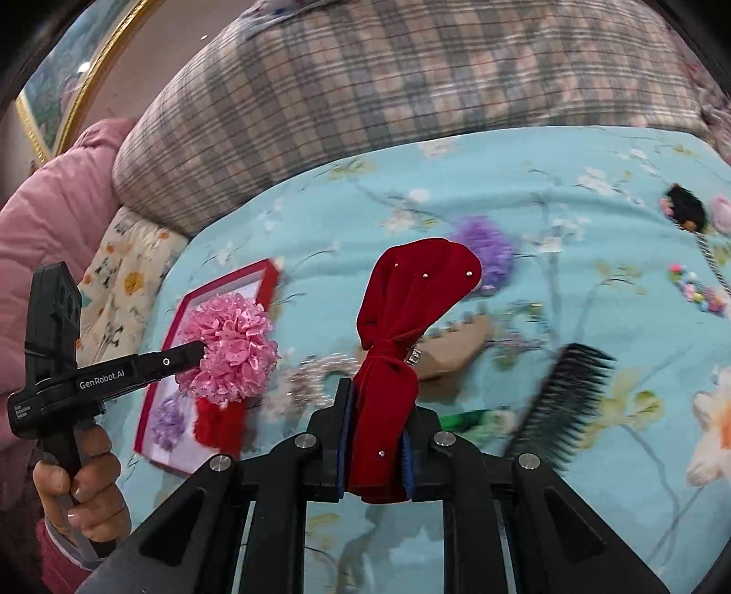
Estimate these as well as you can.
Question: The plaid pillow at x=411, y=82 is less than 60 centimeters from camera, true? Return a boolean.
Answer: True

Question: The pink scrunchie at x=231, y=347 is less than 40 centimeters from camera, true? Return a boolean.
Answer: True

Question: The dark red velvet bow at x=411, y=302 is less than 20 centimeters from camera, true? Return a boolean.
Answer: True

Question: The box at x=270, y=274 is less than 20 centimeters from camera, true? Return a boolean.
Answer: False

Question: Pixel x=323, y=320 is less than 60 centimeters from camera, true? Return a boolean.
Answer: True

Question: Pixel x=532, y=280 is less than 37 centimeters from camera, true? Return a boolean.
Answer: True

